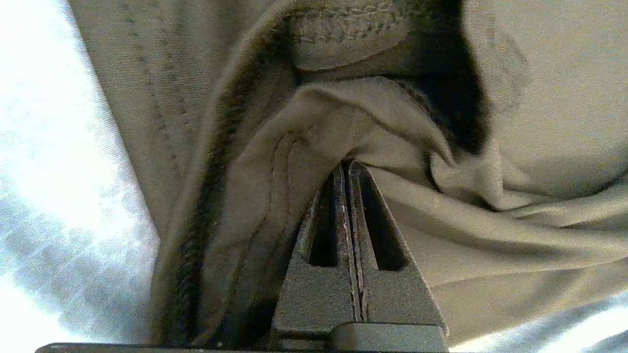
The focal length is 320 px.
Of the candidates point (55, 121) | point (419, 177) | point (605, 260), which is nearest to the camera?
point (55, 121)

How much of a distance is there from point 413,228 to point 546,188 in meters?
0.09

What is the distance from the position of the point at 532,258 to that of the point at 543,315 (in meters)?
0.04

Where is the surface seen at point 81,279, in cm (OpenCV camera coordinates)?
(-6.9, 2.9, 9.4)

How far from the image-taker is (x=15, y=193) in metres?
0.08

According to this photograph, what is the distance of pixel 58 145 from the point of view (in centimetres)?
8.3

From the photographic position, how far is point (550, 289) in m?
0.19

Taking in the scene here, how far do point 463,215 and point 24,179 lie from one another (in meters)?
0.17

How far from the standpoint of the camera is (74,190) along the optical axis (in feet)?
0.29

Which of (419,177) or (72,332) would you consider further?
(419,177)

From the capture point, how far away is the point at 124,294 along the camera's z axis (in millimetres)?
101

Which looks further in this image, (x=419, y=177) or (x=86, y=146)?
(x=419, y=177)

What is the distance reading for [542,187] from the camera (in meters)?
0.18

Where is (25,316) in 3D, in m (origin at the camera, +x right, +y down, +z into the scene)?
(-0.082, 0.039, 0.090)

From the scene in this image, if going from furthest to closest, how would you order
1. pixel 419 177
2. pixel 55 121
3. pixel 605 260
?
pixel 605 260 > pixel 419 177 > pixel 55 121

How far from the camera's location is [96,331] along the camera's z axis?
3.92 inches

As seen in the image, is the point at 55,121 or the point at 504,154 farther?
the point at 504,154

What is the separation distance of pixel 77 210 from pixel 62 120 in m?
0.03

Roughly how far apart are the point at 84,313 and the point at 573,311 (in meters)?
0.28

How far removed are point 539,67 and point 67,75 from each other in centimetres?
18.1

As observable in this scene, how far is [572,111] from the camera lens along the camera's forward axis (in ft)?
0.53

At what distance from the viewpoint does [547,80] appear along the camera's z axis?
0.492 feet

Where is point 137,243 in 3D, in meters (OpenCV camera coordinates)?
(-0.055, 0.019, 0.098)
